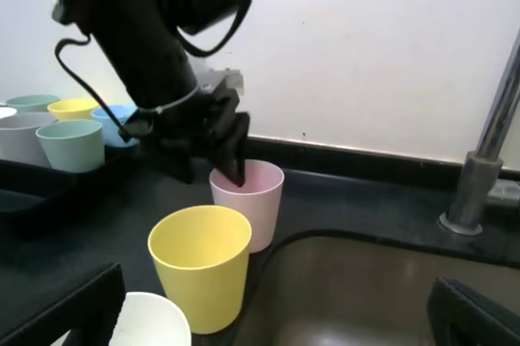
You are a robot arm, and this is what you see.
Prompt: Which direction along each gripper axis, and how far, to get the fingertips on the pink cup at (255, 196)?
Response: Go 2.3 centimetres left, 8.6 centimetres down and 18.3 centimetres forward.

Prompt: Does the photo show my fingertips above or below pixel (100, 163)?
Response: The fingertips appear below pixel (100, 163) in the photo.

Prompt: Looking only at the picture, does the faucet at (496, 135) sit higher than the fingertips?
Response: Yes.

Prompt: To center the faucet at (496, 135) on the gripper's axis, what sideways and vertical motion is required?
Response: To line the gripper up with the faucet at (496, 135) in its own frame, it should move 23.2 centimetres right and 4.7 centimetres down.

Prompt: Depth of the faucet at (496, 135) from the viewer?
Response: That's 33.7 centimetres.

